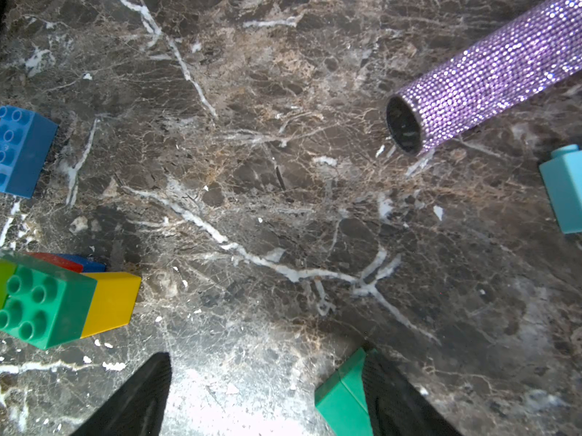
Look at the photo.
Which one, the glittery purple microphone or the green brick @ <43, 314>, is farther from the gripper's fingertips?
The glittery purple microphone
Horizontally in the image, is the light blue brick @ <14, 155> on the left or the right of the glittery purple microphone?
Left
In this photo, which way must the light blue brick @ <14, 155> travel vertically to reach the green brick @ <43, 314>: up or down?
Down
Would getting the green brick @ <43, 314> to the light blue brick @ <14, 155> involve moving it closer to the camera or farther from the camera?
Farther
